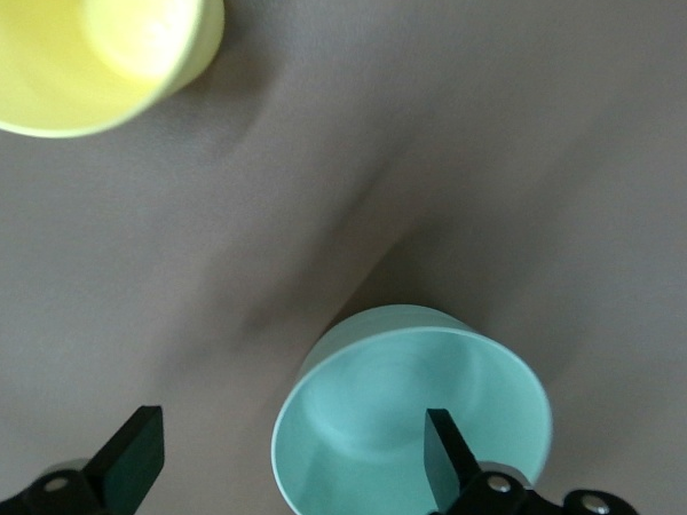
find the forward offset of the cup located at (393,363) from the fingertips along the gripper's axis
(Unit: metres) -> About 0.052 metres.
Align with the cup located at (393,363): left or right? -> Right.
